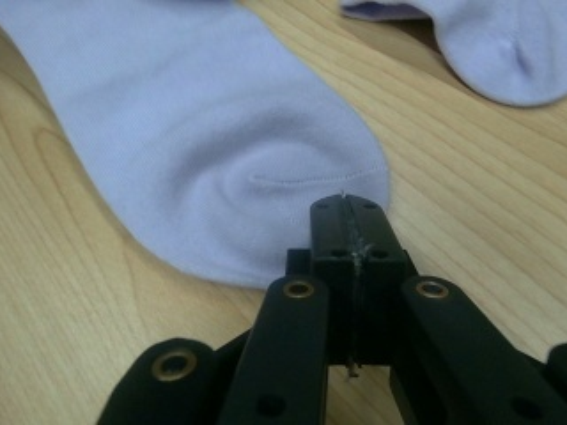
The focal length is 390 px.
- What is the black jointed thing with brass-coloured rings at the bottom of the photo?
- It is the robot's or hand-held tool's gripper, with its jaws close together.
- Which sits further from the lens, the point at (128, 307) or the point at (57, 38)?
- The point at (57, 38), I'd say.
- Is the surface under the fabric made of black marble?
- No, the surface has a light tan wood-grain look.
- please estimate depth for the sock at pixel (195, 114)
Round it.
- It's roughly 12 cm from the lens.
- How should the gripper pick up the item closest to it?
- Pinch a fold of the soft fabric gently between the jaws and lift slowly so it doesn't slip or snag.
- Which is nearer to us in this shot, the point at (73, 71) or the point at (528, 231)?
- The point at (528, 231) is nearer the lens.
